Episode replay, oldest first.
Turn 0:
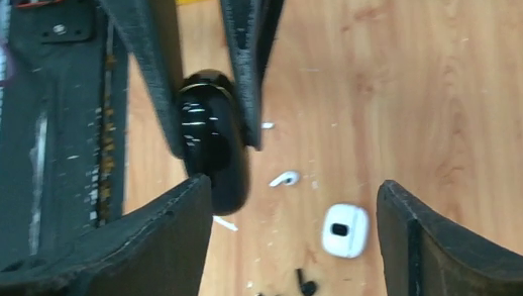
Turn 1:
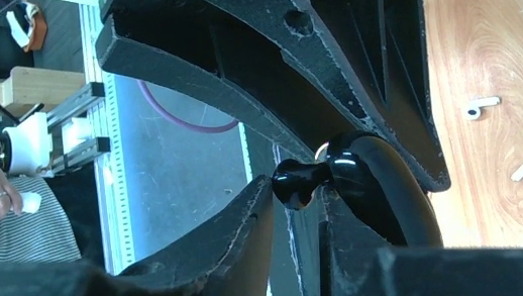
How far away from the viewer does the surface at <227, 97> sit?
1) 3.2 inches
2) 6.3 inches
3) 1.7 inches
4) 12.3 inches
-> 2
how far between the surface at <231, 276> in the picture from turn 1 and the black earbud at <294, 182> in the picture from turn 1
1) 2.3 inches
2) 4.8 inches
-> 1
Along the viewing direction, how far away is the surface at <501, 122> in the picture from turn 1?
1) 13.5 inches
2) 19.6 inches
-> 1
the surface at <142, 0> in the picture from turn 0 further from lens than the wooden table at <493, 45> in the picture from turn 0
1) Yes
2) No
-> 2
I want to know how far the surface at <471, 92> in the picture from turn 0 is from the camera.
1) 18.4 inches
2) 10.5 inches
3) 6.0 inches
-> 1
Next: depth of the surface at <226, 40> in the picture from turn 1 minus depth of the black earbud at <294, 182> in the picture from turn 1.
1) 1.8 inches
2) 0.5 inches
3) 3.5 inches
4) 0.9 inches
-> 4
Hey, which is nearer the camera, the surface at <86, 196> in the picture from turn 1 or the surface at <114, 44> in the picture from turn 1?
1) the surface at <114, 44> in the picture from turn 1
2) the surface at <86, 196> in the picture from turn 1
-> 1
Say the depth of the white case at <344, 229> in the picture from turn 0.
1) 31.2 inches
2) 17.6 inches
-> 2
